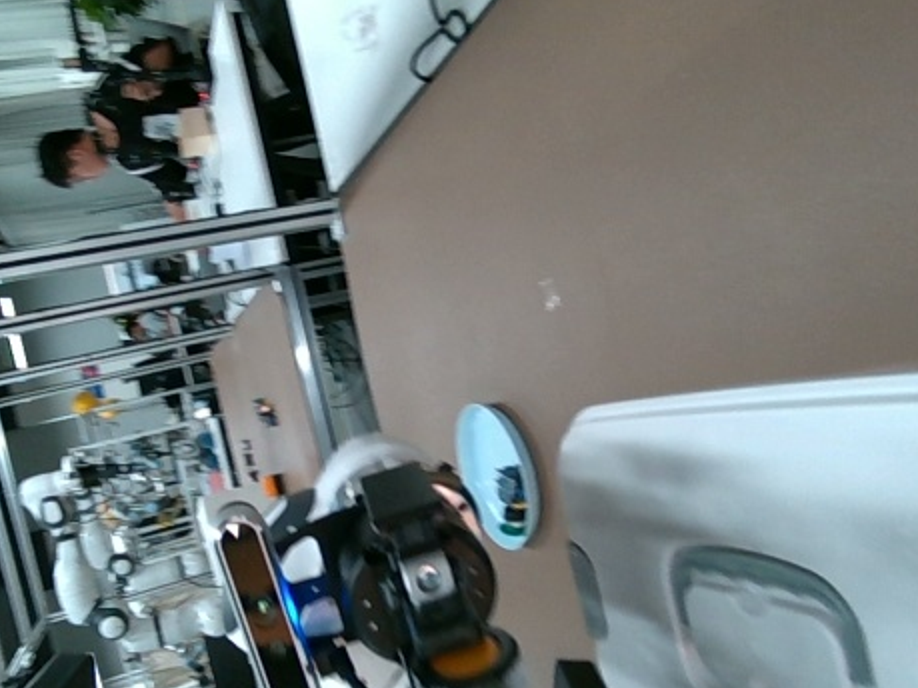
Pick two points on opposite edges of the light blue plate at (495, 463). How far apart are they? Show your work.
True size ≈ 18.5 cm
Edges: (470, 405), (528, 539)
Size in pixels = √((528 − 470)² + (539 − 405)²) = 146 px
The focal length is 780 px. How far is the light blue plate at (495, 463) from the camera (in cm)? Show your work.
Depth = focal length × true size ÷ size in pixels = 780 × 18.5 ÷ 146 = 98.8 cm
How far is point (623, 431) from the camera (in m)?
0.418
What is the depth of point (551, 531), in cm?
86.9
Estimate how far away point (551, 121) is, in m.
0.701
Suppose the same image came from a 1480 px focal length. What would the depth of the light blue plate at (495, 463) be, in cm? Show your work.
Depth = focal length × true size ÷ size in pixels = 1480 × 18.5 ÷ 146 = 187.5 cm
